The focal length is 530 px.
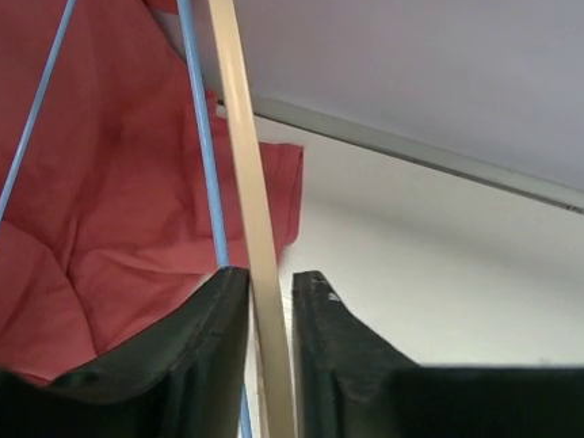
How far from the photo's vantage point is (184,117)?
0.600 meters

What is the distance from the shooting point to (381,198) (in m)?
0.588

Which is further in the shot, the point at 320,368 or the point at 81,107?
the point at 81,107

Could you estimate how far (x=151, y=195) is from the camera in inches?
22.44

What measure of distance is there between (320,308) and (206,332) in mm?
25

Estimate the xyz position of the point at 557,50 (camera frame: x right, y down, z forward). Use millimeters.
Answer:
(218, -138, 433)

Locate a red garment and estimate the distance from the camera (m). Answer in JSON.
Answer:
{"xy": [64, 210], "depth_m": 0.540}

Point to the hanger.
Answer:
(247, 156)

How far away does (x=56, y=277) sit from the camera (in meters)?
0.525

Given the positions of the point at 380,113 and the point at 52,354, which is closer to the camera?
the point at 52,354

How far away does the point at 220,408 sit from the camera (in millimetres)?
102

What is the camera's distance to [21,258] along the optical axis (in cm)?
49.0

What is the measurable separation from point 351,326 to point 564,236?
553mm

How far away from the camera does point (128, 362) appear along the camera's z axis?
0.079 metres

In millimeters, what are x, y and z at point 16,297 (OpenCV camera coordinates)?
(-263, 75, 501)

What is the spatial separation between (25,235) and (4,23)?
0.194m

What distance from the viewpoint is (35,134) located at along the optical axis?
0.473 metres

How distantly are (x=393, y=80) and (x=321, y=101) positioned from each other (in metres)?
0.102

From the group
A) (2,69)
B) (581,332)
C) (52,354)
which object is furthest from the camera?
(581,332)
